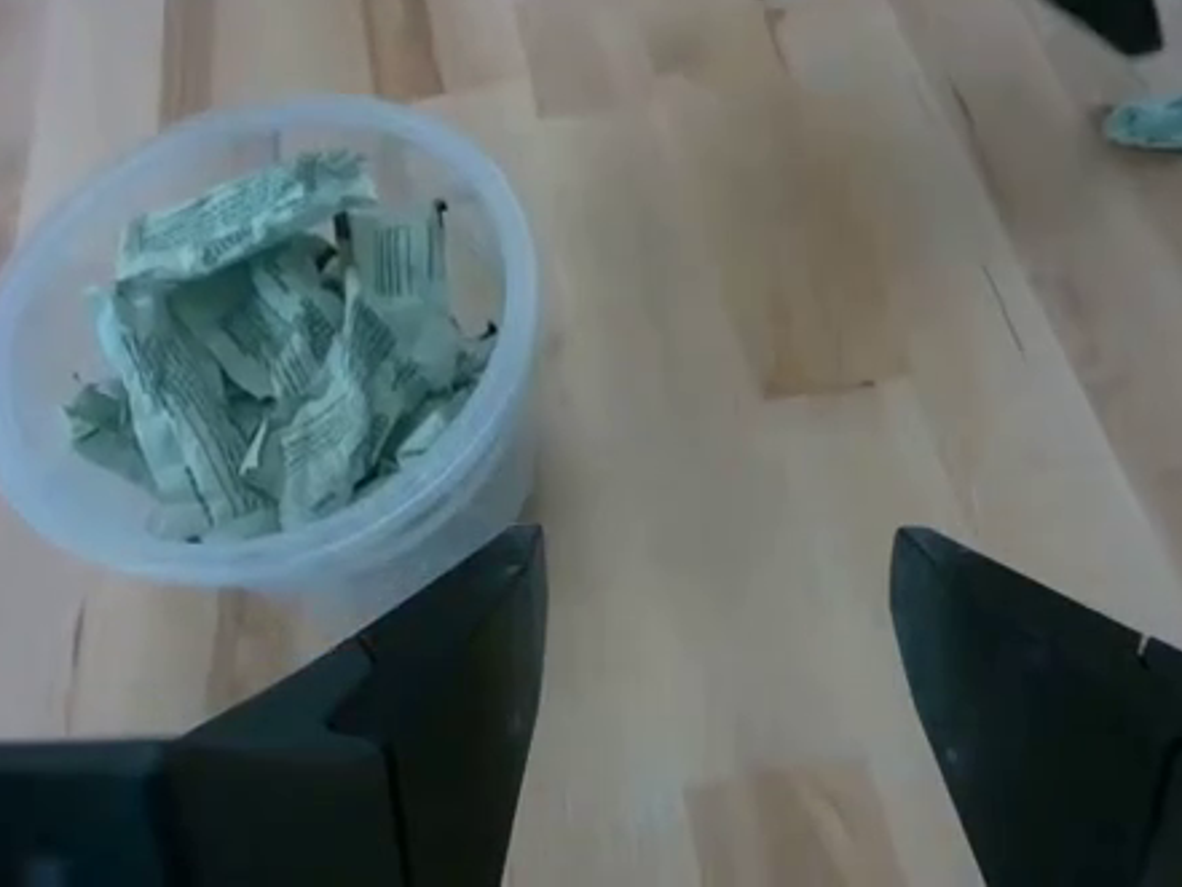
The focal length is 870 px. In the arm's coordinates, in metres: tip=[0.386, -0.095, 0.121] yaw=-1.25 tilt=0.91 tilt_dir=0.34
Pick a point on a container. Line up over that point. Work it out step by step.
Container: pixel (376, 550)
Going straight down, the gripper lands at: (699, 745)
Offset right in the picture ~ -0.056 m
Offset up in the picture ~ 0.018 m
Picture right, in the arm's axes = (cos(yaw), sin(yaw)) = (cos(-1.25), sin(-1.25)) = (0.315, -0.949)
Picture up, in the arm's axes = (-sin(yaw), cos(yaw)) = (0.949, 0.315)
Move = offset right * picture right + offset up * picture up = -0.056 * (0.315, -0.949) + 0.018 * (0.949, 0.315) = (-0.001, 0.059) m
Goal = tip + move = (0.386, -0.095) + (-0.001, 0.059) = (0.385, -0.036) m
Length of the move = sqrt((-0.001)**2 + 0.059**2) = 0.059 m
Lined up to begin with (within 0.02 m)? 0.059 >= 0.02, so no
